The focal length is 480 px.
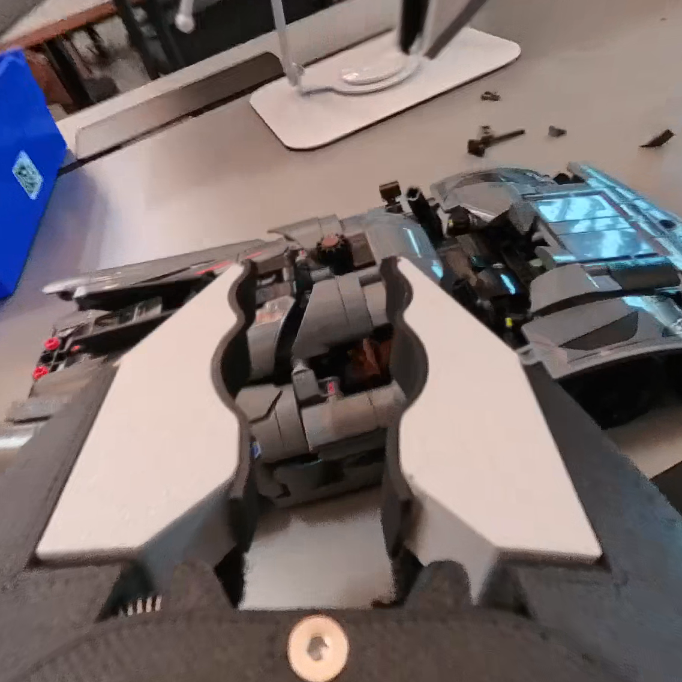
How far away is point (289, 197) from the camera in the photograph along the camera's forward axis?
352 mm

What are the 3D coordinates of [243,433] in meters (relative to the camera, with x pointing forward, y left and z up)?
(0.079, 0.016, -0.015)

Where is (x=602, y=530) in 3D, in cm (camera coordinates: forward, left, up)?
(6.7, -3.4, -2.5)

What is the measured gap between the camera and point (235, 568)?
19.1cm

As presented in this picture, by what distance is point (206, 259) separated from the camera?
8.63 inches

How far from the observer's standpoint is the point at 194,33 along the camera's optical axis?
3.874ft

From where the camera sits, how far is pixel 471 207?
0.217 meters

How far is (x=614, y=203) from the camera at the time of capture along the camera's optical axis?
0.207 m

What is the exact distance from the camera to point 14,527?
0.064 m

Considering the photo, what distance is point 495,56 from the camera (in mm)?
416

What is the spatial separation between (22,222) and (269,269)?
1.039ft

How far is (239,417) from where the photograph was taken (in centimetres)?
8.2

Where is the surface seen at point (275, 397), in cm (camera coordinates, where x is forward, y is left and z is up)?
(17.0, 2.4, -1.9)

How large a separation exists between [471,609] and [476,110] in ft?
1.266

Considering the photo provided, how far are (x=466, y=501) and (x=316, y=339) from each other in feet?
0.353
